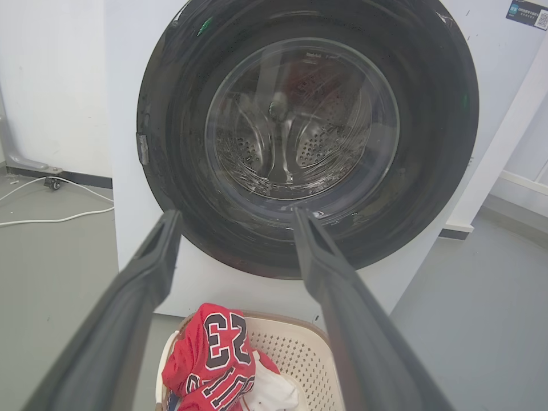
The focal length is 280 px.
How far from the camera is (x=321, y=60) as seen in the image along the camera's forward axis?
1.314 ft

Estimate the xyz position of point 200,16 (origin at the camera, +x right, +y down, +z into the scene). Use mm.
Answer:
(-91, -235, 330)

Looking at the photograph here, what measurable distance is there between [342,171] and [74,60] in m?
0.966

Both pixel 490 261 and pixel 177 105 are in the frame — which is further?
pixel 490 261

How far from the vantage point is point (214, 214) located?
0.481 metres

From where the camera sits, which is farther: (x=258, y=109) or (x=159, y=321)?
(x=159, y=321)

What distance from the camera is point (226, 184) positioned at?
1.662 feet

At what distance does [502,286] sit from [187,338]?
1162mm

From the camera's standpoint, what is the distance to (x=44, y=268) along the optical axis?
0.711 meters

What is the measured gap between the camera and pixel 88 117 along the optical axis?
3.149 feet

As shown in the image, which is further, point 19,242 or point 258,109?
point 19,242

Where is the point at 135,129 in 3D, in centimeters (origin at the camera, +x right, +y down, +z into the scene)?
(-21.7, -11.8, 41.8)

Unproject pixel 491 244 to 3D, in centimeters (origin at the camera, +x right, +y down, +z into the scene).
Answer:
(99.2, 17.6, 134.3)

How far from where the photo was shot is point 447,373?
713 mm

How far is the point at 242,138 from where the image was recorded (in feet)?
1.583

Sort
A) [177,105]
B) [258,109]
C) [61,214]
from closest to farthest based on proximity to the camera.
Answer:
[177,105], [258,109], [61,214]

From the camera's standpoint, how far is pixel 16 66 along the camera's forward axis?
85.6cm

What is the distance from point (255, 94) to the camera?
1.445 ft

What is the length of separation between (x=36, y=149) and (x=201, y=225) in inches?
39.60

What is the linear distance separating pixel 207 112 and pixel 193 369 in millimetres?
396

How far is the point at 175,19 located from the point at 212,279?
465 mm

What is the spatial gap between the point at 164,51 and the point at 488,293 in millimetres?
1226

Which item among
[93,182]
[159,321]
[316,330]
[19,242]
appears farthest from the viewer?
[93,182]
